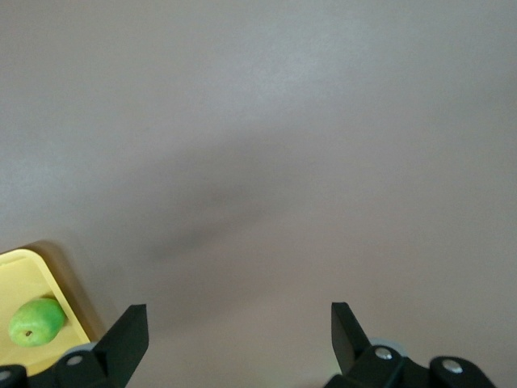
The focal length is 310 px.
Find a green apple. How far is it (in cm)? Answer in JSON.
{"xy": [35, 325], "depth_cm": 53.3}
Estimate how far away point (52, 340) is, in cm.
56.5
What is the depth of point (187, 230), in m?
0.577
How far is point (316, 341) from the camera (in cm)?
65.0
